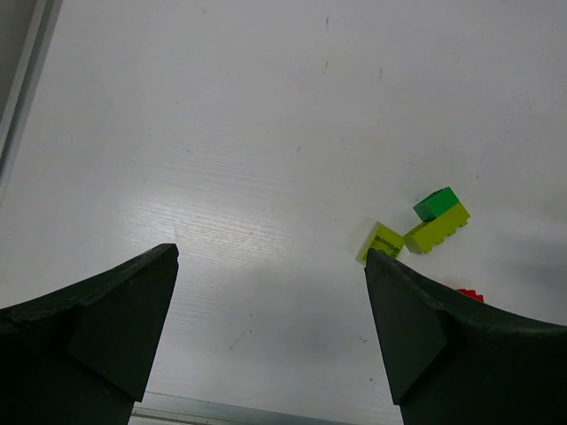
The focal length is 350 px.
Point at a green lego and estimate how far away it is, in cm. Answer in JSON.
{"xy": [430, 208], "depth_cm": 35.1}
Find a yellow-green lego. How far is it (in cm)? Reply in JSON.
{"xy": [430, 234], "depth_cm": 34.6}
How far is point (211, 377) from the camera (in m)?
0.342
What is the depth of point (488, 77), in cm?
40.9
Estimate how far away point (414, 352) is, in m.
0.094
